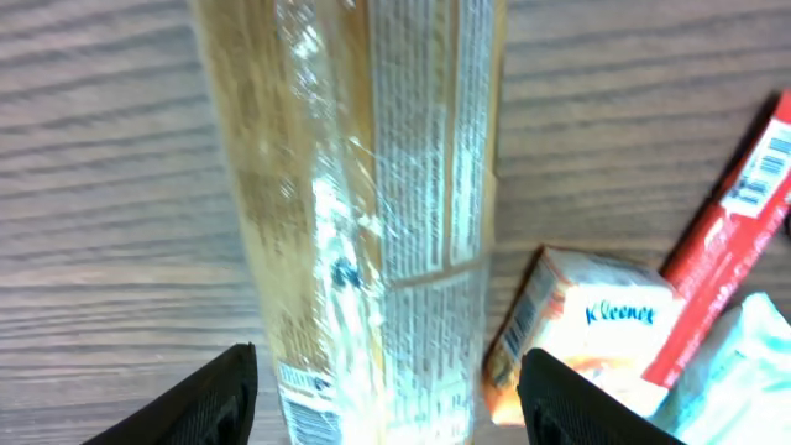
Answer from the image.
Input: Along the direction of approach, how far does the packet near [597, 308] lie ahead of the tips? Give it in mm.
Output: Around 43 mm
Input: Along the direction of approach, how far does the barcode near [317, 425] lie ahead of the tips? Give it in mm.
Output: Around 34 mm
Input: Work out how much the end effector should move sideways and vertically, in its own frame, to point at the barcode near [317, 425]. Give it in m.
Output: Left: 0.029 m / down: 0.063 m
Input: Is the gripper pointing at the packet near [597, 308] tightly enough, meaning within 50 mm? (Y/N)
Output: N
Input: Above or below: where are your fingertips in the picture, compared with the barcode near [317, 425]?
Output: Above
